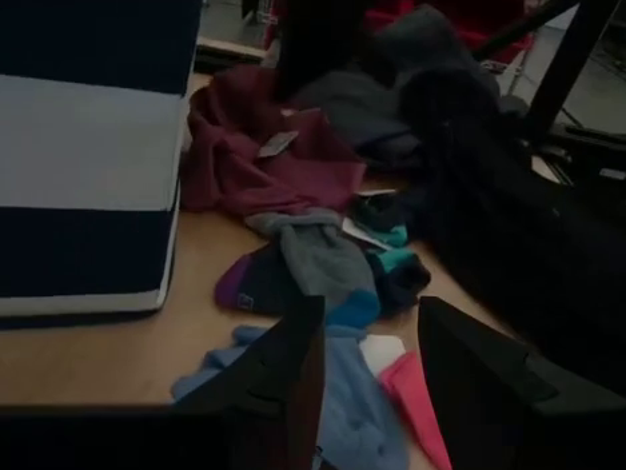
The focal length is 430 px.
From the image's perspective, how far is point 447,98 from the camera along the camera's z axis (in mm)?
504

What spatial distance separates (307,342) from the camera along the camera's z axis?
3.08 inches

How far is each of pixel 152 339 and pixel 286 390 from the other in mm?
240

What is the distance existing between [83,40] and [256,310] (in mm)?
192

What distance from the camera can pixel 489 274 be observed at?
365 millimetres

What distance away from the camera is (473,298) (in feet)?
1.179

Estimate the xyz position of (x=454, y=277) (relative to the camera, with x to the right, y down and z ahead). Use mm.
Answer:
(126, 37, 378)

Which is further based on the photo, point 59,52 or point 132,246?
point 132,246

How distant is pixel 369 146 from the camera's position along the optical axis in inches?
18.74

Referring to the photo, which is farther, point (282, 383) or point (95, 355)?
point (95, 355)

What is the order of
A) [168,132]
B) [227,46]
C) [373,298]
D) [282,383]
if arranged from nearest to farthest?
[282,383]
[168,132]
[373,298]
[227,46]

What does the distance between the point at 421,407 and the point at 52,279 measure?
226mm

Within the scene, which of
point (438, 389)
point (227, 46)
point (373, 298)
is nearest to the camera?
point (438, 389)

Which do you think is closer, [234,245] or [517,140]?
[234,245]

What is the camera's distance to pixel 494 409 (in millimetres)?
66

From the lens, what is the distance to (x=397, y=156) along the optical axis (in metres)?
0.479

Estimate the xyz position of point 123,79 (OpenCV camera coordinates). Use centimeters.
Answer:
(-7.8, -6.4, 18.1)

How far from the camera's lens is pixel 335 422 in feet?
0.718

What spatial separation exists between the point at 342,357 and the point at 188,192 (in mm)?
205

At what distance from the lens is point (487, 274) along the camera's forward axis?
36.6cm

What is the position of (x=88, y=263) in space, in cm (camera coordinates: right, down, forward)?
(-12.7, 1.6, 25.1)

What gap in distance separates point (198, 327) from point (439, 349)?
9.00 inches

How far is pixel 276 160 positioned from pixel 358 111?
133 millimetres
